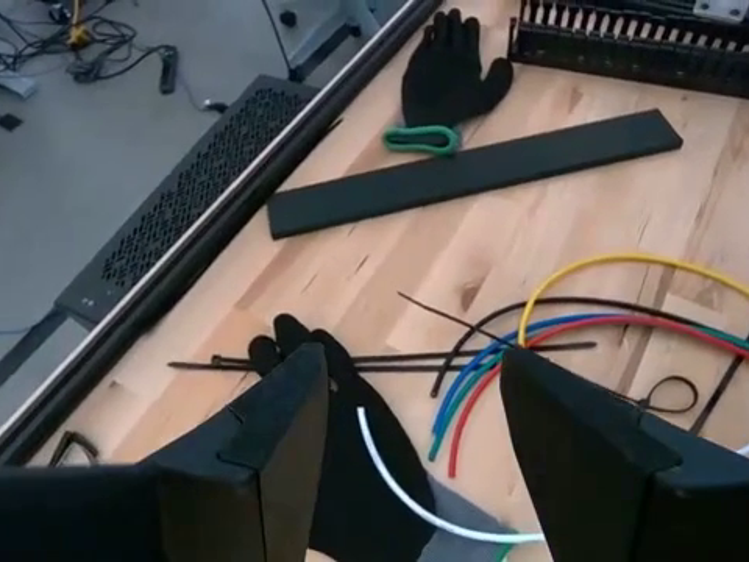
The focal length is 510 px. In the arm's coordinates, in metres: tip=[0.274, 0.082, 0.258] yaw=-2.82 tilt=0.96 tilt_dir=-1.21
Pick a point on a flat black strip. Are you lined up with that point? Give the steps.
Flat black strip: pixel (479, 164)
Where the gripper would land if lowered straight down: (418, 546)
Offset right in the picture ≈ 0.074 m
Offset up in the picture ≈ 0.327 m
Picture right, in the arm's axes = (cos(yaw), sin(yaw)) = (cos(-2.82), sin(-2.82)) = (-0.949, -0.316)
Picture up, in the arm's axes = (-sin(yaw), cos(yaw)) = (0.316, -0.949)
Move = offset right × picture right + offset up × picture up = 0.074 × (-0.949, -0.316) + 0.327 × (0.316, -0.949) = (0.033, -0.334) m
Goal = tip + move = (0.274, 0.082) + (0.033, -0.334) = (0.307, -0.252) m
Distance to move = √(0.033² + (-0.334)²) = 0.336 m
Lined up (within 0.02 m)? 0.336 ≥ 0.02, so no
